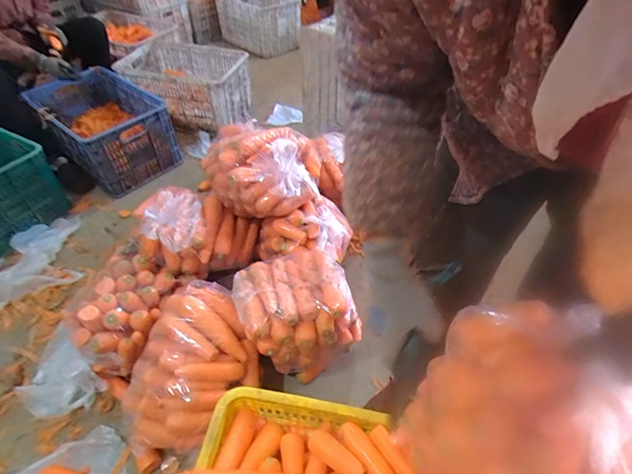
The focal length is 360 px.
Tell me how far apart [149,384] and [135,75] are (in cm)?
151.7

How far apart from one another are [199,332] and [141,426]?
9.15 inches

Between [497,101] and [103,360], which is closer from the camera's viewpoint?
[497,101]

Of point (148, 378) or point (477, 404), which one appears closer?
point (477, 404)

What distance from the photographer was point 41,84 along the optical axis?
7.113 ft

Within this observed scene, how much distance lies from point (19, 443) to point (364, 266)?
3.545 ft

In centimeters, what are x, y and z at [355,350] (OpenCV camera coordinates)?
(11.6, 32.7, 104.5)

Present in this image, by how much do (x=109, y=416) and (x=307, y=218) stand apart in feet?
2.397

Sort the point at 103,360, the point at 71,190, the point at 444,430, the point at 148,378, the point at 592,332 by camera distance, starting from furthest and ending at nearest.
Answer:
the point at 71,190 → the point at 103,360 → the point at 148,378 → the point at 444,430 → the point at 592,332

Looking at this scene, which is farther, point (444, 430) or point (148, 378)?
point (148, 378)

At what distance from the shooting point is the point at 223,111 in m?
1.690

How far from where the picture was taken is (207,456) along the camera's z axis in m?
0.595

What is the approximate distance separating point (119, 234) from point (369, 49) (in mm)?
1447

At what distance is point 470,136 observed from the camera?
42.2 cm

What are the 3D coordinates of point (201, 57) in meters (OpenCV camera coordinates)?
(-0.575, -0.908, 1.843)

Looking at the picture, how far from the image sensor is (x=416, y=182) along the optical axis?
36.5 cm

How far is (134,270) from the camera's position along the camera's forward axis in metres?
0.992

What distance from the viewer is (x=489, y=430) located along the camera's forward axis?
1.292 feet

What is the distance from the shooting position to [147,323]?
37.61 inches

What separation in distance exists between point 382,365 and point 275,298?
386 millimetres

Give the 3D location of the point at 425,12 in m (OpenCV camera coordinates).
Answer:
(0.066, -0.136, 0.217)

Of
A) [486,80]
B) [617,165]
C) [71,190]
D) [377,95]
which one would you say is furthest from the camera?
[71,190]

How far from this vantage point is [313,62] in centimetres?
150.2
